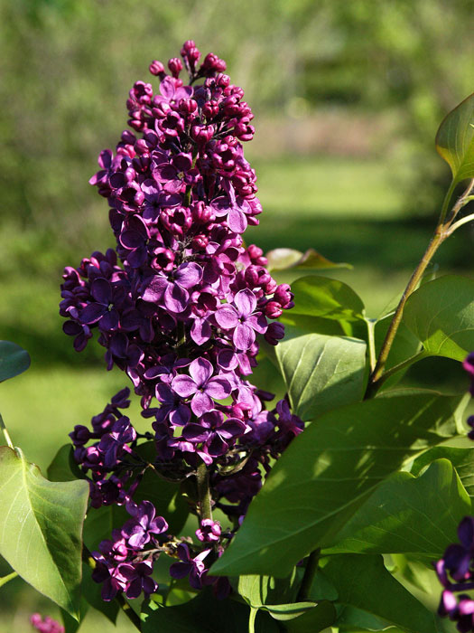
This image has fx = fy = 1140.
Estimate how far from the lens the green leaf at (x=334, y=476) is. approximately 34.2 centimetres
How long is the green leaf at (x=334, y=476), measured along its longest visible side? approximately 8.5 centimetres
